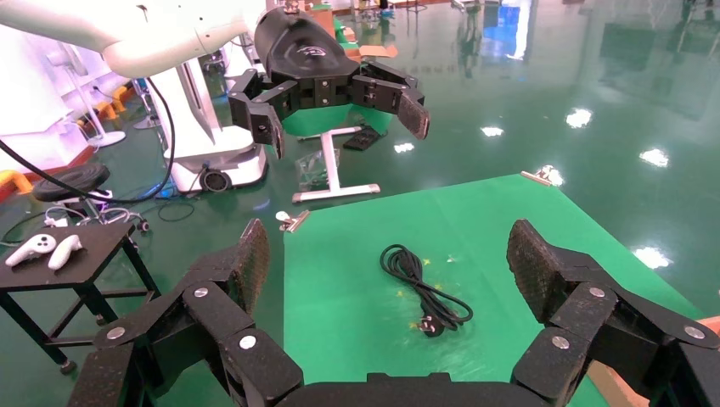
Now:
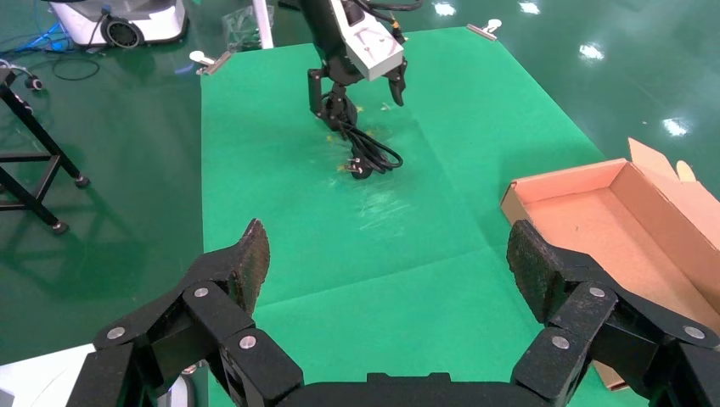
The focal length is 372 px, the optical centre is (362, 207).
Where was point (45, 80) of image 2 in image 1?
[151, 222]
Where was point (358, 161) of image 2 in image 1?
[430, 319]
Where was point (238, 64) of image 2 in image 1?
[315, 220]
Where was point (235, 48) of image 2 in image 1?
[306, 187]
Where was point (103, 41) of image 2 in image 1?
[199, 187]
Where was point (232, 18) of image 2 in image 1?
[304, 161]
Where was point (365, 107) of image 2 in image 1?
[431, 259]
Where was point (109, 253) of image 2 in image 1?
[181, 386]
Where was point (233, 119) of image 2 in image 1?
[311, 276]
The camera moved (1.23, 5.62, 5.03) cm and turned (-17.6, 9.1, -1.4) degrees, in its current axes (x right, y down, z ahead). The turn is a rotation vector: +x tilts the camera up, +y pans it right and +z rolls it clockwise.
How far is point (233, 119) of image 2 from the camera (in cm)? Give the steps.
Match in image 1: (311, 276)
Lens distortion: small
Corrected for the turn = (311, 276) rotated by (17.6, -9.1, 1.4) degrees = (249, 159)
Shift in y = 159 - 119 = 40 px
Pixels from centre = 159 - 207 = -48 px
Depth = (focal length * move down - pixels from centre * move ahead) / shift = (372 * 5.62 - (-48) * 5.03) / 40 = (2090.64 - (-241.44)) / 40 = 2332.08 / 40 = 58.3 cm
